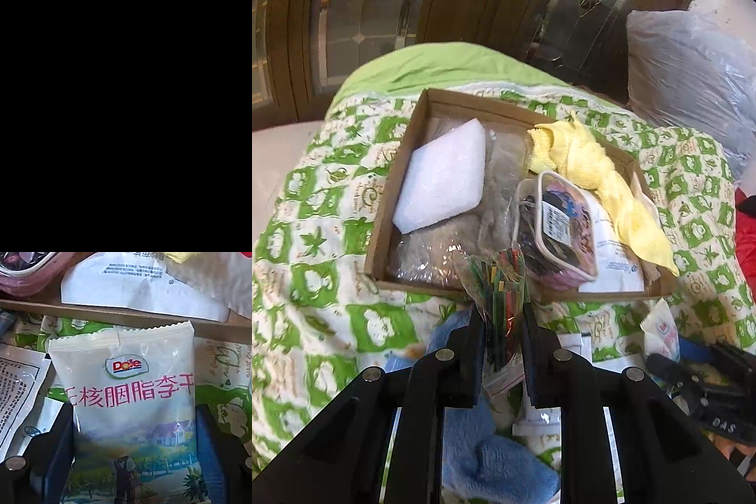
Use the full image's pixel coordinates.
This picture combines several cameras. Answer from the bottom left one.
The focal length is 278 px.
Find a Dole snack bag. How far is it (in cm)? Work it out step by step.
Location: (134, 417)
Opposite edges: (75, 424), (194, 415)
Apparent size = √((194 - 75)² + (424 - 415)²) = 119 px
True size ≈ 4.8 cm
Depth = focal length × true size / apparent size = 278 × 4.8 / 119 = 11.2 cm
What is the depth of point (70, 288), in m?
0.18
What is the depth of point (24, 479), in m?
0.07
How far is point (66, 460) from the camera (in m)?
0.09
